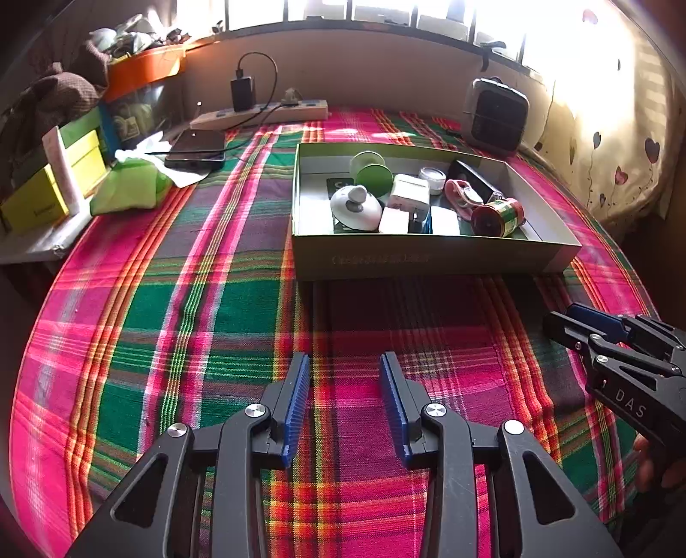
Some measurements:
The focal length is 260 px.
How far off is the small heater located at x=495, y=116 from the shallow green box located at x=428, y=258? 0.375 metres
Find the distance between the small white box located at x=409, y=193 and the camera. 0.193 metres
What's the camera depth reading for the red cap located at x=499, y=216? 0.171 metres
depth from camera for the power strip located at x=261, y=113 0.363 metres
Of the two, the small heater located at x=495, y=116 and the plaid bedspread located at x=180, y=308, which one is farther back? The small heater
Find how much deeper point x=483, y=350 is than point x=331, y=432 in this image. 0.028 metres
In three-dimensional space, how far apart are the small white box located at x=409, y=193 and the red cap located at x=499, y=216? 0.073 metres
